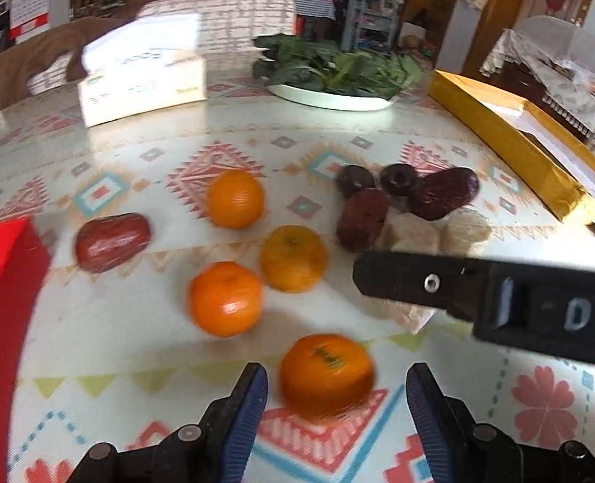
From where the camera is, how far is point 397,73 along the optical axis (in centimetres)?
34.4

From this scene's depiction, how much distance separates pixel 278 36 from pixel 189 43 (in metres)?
0.130

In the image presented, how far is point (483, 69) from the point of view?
144.6cm

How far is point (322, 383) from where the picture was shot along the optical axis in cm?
9.9

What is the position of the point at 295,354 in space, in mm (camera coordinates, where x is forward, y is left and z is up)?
(110, 1, -40)

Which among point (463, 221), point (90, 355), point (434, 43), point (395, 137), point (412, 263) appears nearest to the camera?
point (412, 263)

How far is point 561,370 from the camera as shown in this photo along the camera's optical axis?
0.432 feet

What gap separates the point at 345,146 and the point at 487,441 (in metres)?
0.255

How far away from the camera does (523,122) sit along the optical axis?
457 mm

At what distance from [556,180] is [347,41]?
391.1cm

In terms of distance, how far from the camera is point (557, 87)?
998 mm

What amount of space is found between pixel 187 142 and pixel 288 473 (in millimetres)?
257

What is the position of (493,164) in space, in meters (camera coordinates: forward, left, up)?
(0.300, -0.210, 0.092)

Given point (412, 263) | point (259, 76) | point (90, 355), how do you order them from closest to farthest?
1. point (412, 263)
2. point (90, 355)
3. point (259, 76)

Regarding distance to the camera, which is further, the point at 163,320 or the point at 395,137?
the point at 395,137

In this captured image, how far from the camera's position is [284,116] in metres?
0.309

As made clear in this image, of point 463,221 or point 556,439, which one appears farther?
point 463,221

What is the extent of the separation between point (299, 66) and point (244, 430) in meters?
0.343

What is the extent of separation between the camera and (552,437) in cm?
10.3

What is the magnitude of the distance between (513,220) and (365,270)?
0.637 feet

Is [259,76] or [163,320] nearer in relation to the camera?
[163,320]

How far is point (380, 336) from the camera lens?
0.146 metres

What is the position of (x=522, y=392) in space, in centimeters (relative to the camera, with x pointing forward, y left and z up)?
(12.4, -11.7, -7.6)
